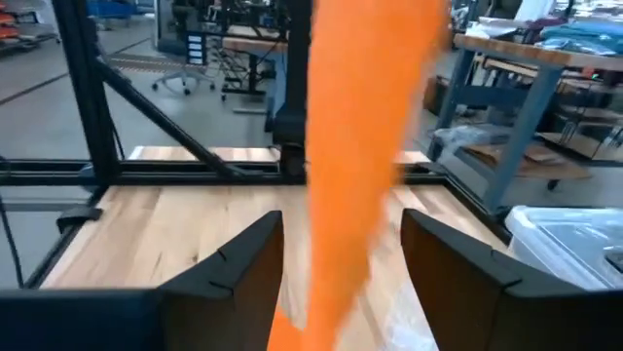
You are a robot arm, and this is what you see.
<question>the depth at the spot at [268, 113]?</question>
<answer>2.999 metres</answer>
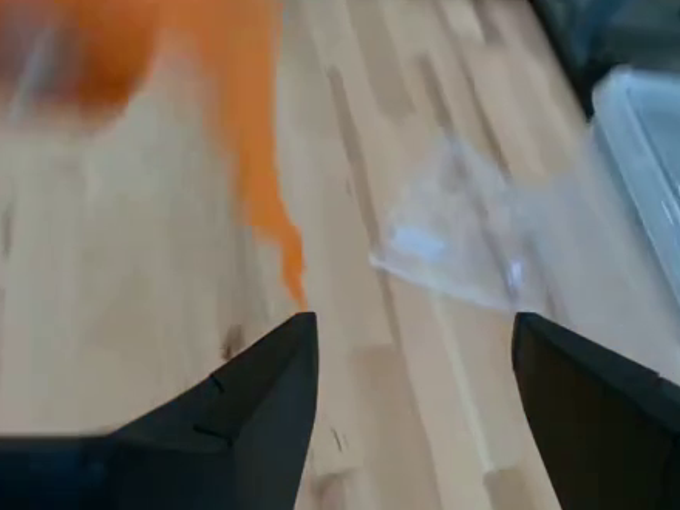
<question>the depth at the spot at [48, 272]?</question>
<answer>0.361 metres</answer>
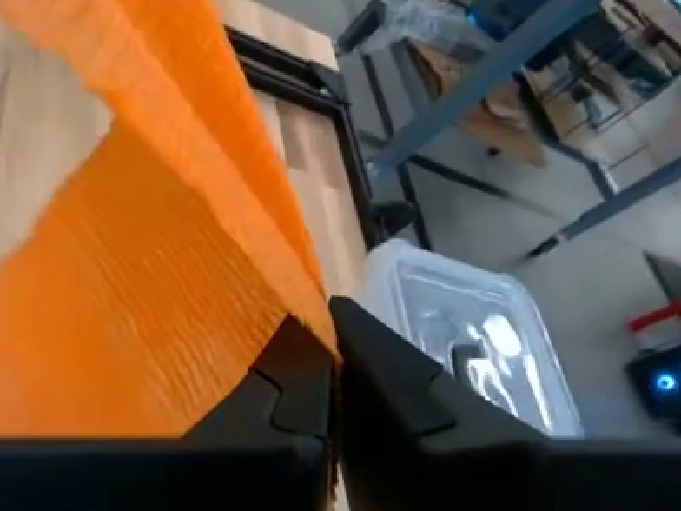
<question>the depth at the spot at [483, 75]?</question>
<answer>1.596 metres</answer>
